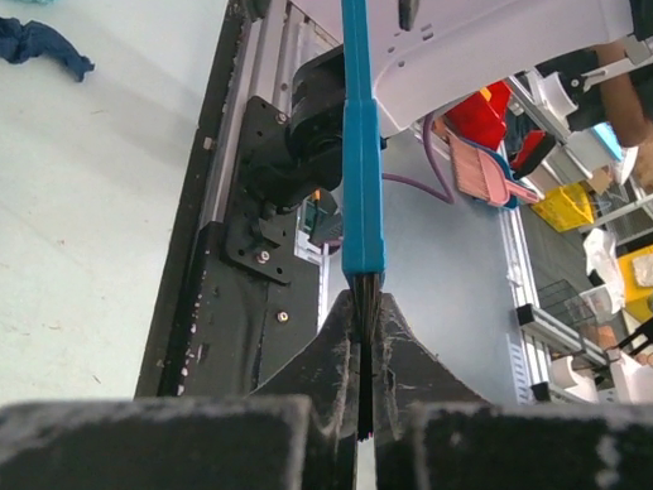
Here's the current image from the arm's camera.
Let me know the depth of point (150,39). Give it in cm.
50.8 cm.
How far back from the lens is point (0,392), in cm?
31.5 cm.
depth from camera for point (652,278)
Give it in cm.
353.7 cm.
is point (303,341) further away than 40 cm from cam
Yes.
